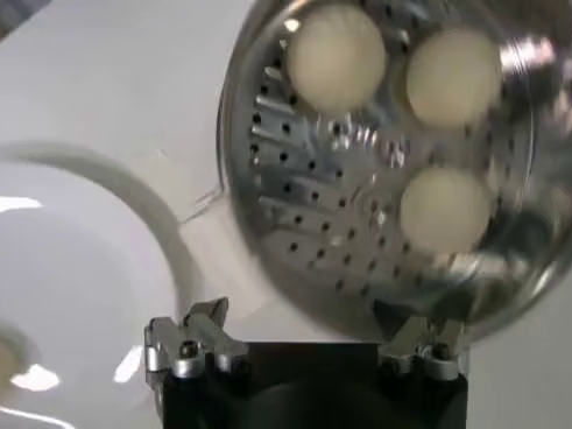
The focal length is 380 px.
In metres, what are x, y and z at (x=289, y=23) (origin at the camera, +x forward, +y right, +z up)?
(0.287, 0.003, 0.143)

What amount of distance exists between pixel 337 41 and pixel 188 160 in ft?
0.780

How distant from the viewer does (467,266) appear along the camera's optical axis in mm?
349

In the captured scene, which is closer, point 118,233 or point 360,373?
point 360,373

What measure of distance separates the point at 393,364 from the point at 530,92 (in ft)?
1.006

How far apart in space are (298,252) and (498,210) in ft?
0.627

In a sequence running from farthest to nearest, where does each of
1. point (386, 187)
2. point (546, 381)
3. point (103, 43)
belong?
1. point (546, 381)
2. point (103, 43)
3. point (386, 187)

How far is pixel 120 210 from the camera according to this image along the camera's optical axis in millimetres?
411

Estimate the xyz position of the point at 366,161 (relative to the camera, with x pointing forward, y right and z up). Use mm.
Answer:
(325, 68, 45)

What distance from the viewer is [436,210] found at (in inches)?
11.88

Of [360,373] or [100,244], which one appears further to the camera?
[100,244]

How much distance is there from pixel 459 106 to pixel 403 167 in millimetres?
64

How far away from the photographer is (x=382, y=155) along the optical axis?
1.070 feet

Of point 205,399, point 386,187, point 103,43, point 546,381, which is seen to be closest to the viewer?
point 205,399

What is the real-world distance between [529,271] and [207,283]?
1.082 ft

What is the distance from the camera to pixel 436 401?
13.4 cm

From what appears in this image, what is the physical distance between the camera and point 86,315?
0.433 metres

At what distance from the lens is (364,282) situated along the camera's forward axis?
1.113ft

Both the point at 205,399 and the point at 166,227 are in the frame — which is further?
the point at 166,227

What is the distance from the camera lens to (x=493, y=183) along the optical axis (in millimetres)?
348

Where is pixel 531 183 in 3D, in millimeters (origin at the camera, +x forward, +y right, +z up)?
(344, 223, 28)

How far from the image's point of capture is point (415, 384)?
0.143m

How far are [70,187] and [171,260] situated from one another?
0.134 metres
